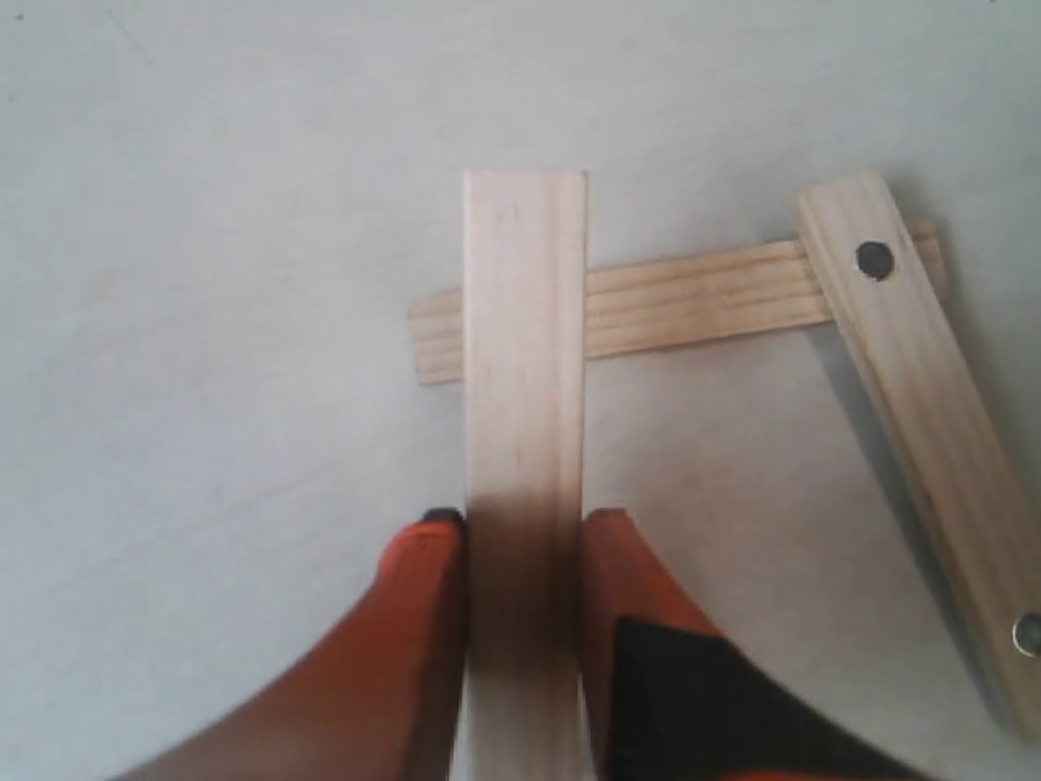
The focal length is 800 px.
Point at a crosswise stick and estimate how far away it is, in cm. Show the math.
Location: (526, 218)
Opposite edges: (467, 476), (579, 476)
Apparent span = 579 - 467 = 112 px
Real span: about 1.5 cm
Depth = focal length * real span / apparent span = 800 * 1.5 / 112 = 10.7 cm
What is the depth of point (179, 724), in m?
0.150
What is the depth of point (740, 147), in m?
0.177
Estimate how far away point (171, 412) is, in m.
0.162
